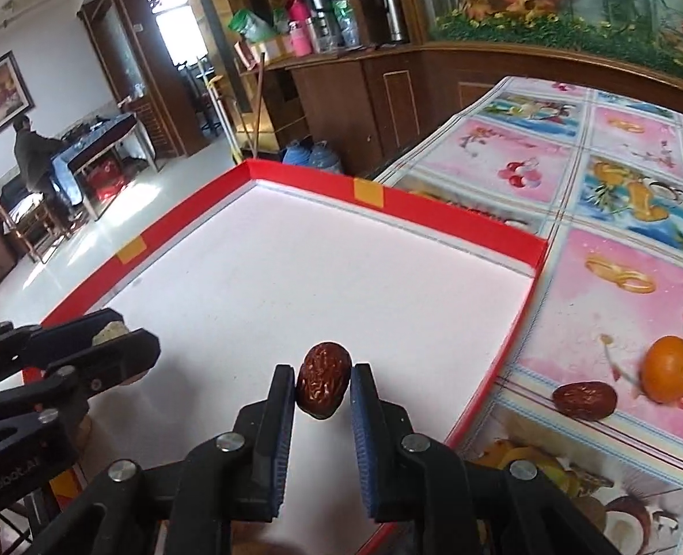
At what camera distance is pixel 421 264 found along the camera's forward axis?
0.21 meters

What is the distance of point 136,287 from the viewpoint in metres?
0.25

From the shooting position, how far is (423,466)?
0.07 m

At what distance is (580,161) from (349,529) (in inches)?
14.02

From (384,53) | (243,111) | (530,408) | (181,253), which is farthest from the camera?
(243,111)

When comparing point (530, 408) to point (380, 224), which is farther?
point (380, 224)

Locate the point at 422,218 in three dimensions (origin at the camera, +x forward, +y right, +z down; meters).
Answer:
(0.222, 0.052, -0.038)

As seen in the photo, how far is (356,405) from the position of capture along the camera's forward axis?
10.1 centimetres

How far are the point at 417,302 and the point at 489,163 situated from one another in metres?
0.19

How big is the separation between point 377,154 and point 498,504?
155.1 cm

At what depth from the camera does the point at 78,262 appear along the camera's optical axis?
2.25 m

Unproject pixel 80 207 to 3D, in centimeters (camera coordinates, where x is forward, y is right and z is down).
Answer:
(286.9, -265.2, -74.5)

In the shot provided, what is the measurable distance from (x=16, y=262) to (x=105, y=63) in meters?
2.72

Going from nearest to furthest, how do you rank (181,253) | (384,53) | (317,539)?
(317,539)
(181,253)
(384,53)

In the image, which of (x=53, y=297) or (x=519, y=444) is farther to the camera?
(x=53, y=297)

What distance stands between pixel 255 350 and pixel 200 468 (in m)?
0.12

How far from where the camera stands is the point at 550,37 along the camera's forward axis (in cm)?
82.9

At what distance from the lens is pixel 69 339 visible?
130mm

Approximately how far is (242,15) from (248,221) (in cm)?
174.3

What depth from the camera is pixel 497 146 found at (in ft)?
1.04

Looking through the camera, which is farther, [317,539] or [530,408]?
[530,408]

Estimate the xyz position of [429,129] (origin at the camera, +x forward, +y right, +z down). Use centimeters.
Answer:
(138.9, 38.0, -63.1)

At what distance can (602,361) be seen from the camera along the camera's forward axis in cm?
14.2
